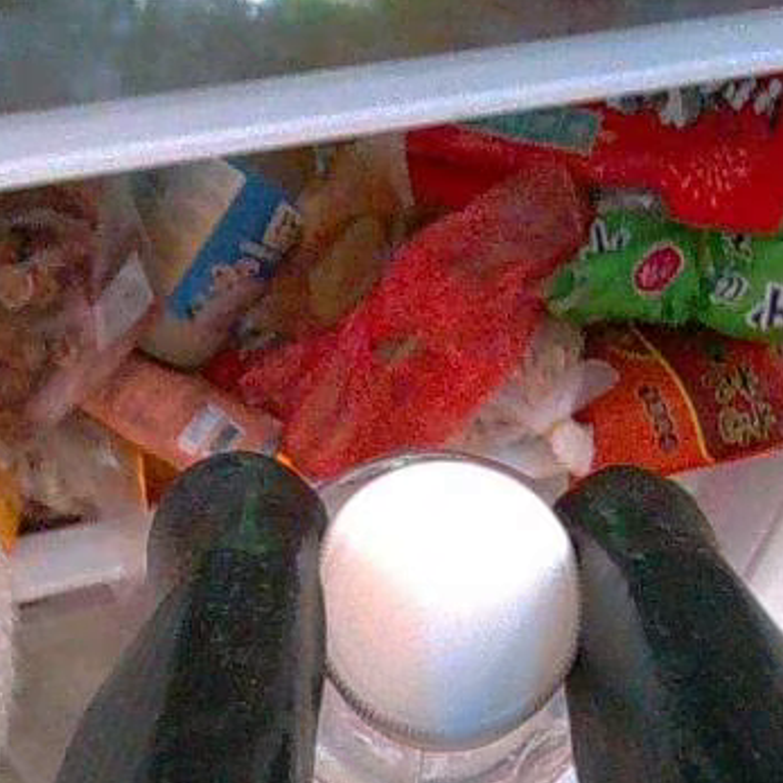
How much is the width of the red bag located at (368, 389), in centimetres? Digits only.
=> 6.6
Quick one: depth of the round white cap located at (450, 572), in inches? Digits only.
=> 3.5
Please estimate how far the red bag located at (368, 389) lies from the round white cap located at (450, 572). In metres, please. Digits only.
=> 0.296
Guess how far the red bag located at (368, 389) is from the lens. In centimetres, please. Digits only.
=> 38.3
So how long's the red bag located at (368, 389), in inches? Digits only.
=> 6.2
